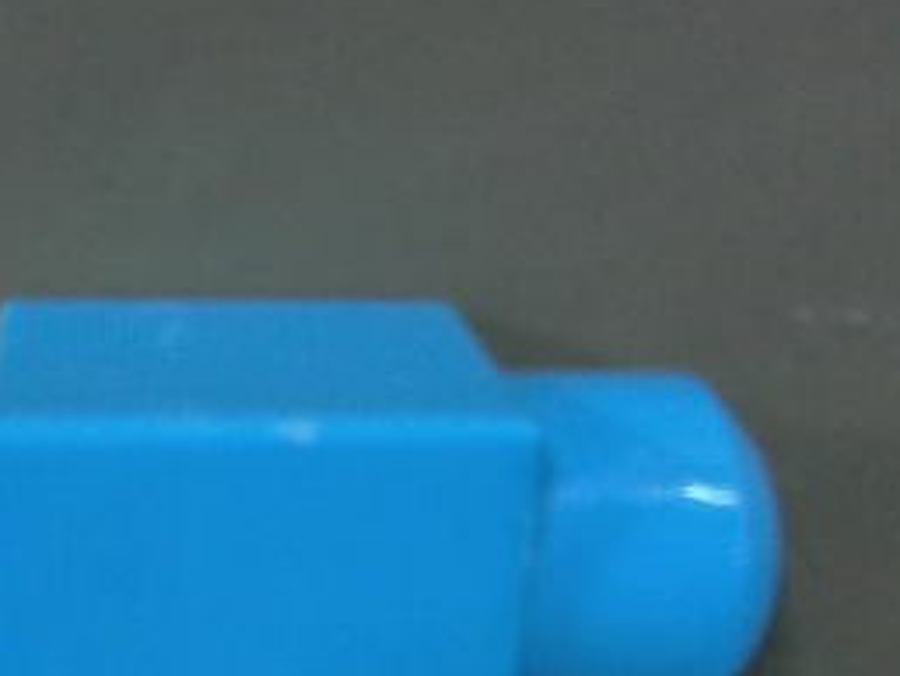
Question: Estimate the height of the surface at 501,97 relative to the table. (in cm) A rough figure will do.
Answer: 0

